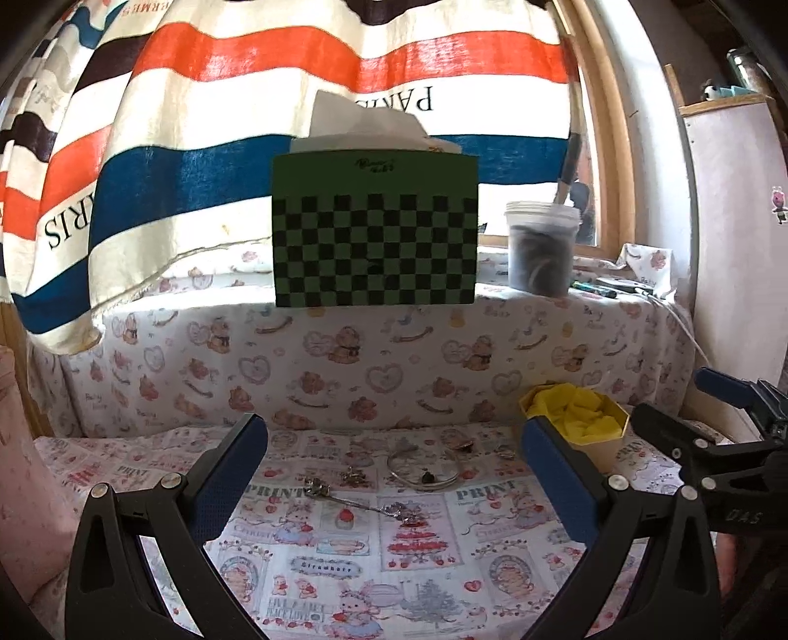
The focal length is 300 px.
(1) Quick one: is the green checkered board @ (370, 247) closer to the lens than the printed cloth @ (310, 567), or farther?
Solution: farther
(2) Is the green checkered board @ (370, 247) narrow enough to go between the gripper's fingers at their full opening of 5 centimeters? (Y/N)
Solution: N
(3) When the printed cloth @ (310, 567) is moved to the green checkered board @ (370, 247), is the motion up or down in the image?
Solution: up
